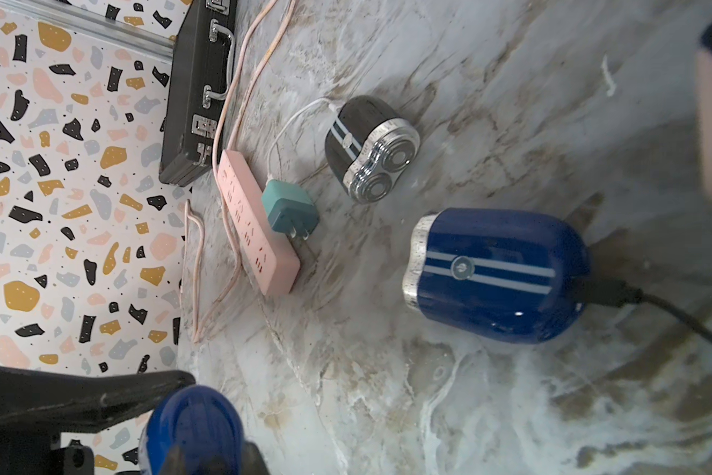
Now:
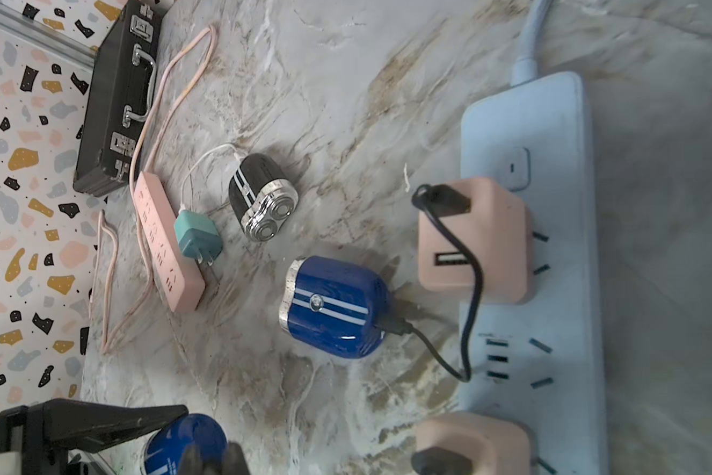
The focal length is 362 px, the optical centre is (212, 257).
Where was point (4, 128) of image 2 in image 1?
[95, 129]
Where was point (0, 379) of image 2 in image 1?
[103, 367]
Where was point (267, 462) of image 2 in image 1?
[392, 474]
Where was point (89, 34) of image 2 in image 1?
[167, 24]
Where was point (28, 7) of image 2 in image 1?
[109, 8]
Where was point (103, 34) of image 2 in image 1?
[180, 20]
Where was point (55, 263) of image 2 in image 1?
[146, 255]
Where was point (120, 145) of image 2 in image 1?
[201, 128]
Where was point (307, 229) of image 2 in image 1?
[436, 178]
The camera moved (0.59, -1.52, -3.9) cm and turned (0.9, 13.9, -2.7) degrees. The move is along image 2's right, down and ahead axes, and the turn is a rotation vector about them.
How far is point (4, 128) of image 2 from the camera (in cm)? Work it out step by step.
In image 1: (95, 129)
Lens distortion: small, but non-square pixels can throw off triangulation
Depth ≈ 73.1 cm
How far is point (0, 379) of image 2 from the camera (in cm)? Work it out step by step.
In image 1: (103, 367)
Lens distortion: small, but non-square pixels can throw off triangulation
Depth ≈ 70.5 cm
